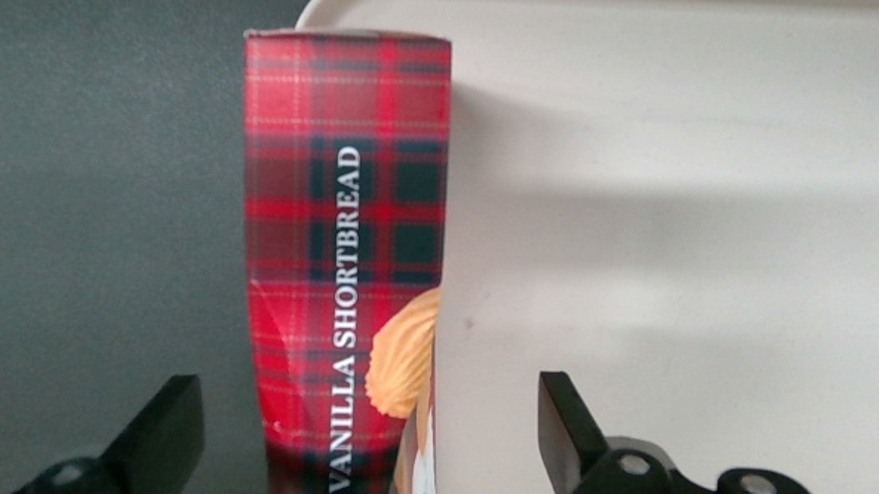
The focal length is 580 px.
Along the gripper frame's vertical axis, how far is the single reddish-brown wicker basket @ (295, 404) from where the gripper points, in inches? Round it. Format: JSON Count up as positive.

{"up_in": null}

Give the pixel coordinates of the red cookie box. Format: JSON

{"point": [349, 275]}

